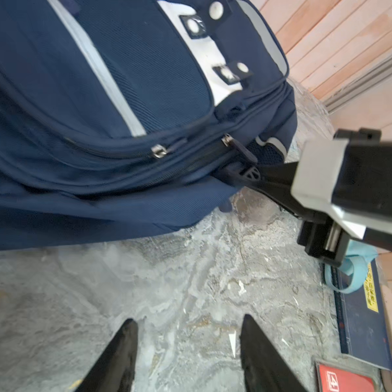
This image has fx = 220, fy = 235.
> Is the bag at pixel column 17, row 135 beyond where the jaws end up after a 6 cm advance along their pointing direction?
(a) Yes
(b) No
(b)
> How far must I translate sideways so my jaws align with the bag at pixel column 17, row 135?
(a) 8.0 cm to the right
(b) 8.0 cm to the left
(b)
